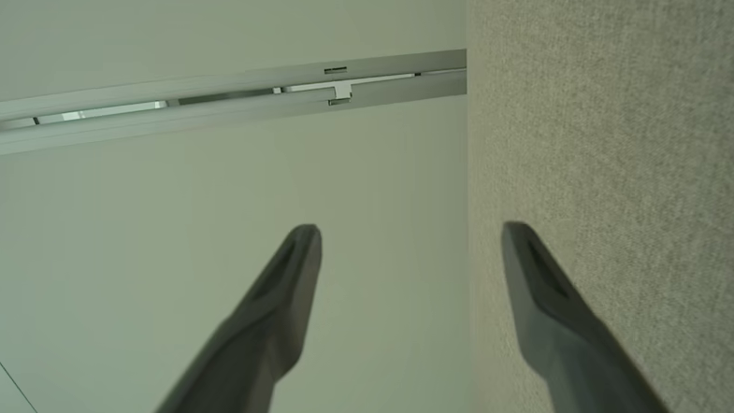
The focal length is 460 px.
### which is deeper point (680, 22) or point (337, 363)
Point (337, 363).

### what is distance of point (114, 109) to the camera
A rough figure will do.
0.63 meters.

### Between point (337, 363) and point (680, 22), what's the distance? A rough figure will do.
0.85 meters.

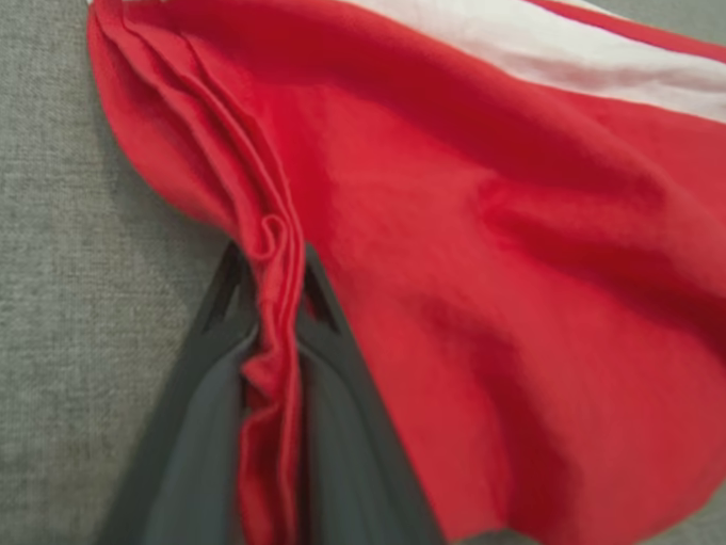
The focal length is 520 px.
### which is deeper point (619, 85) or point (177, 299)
Point (619, 85).

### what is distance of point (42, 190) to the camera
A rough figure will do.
0.09 meters.

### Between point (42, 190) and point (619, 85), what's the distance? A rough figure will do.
0.18 meters.

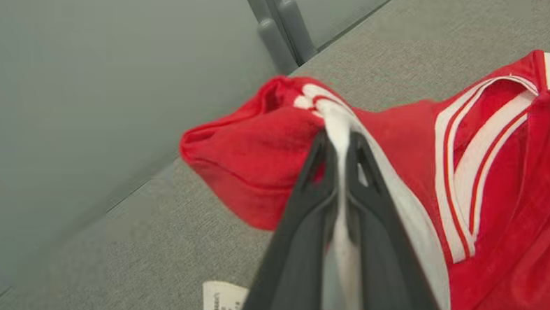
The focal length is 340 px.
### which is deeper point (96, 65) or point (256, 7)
Point (256, 7).

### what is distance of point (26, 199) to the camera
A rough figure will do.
0.51 meters.

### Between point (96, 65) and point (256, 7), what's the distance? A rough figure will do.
0.26 meters.

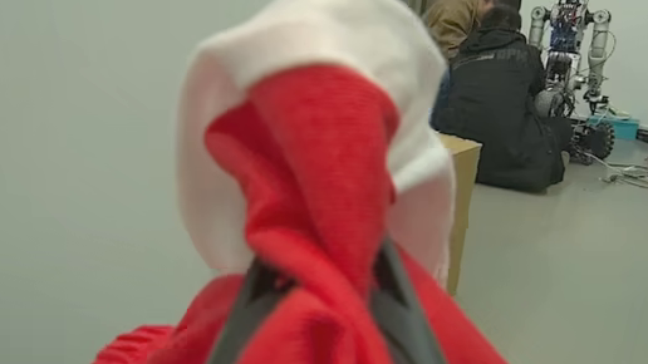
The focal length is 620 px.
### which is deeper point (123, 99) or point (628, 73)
Point (628, 73).

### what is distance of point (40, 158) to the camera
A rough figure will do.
0.66 meters.

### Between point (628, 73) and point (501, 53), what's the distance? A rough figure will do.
1.01 meters.

